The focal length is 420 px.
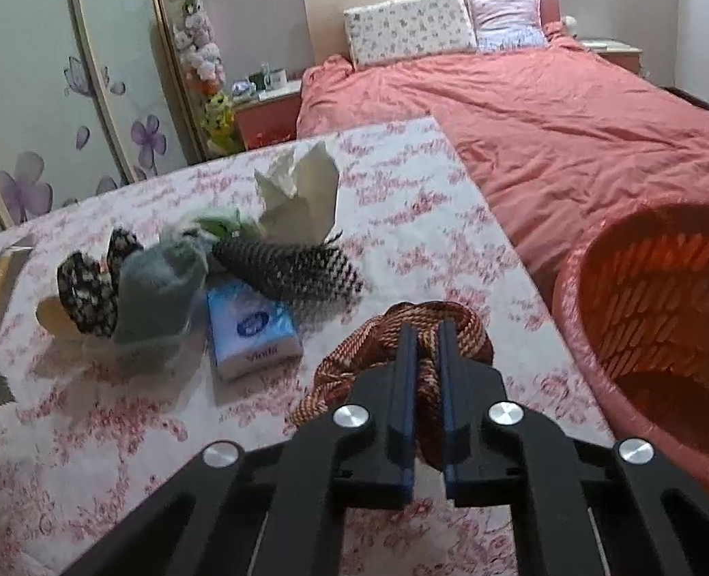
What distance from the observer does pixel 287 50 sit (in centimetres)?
215.7

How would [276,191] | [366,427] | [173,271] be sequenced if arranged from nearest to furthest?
[366,427]
[173,271]
[276,191]

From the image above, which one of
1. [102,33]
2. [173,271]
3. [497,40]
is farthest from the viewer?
[497,40]

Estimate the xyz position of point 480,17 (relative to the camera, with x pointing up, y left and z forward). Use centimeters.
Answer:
(145.8, -63.8, 184.7)

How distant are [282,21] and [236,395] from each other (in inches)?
95.41

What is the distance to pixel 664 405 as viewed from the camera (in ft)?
1.223

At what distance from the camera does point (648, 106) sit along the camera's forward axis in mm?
1034

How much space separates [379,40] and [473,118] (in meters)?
1.055

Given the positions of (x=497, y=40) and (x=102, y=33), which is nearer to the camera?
(x=102, y=33)

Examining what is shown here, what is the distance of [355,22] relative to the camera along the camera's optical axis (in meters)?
1.876

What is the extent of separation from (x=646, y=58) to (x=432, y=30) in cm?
167.8

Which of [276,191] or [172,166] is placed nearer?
[276,191]

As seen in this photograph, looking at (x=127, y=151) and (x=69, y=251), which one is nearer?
(x=69, y=251)

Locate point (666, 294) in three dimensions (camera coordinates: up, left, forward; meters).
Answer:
(-0.015, -0.301, 0.329)

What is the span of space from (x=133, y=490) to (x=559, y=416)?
229 millimetres

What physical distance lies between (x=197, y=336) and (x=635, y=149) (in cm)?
104.7

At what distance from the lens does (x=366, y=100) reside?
59.95 inches

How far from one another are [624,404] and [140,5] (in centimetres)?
259.5

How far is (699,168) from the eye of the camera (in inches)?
27.37

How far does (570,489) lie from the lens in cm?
5.4

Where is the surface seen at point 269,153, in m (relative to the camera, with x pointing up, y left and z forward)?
(0.171, 0.114, 0.521)

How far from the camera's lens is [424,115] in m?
1.264

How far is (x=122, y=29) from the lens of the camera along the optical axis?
1579mm
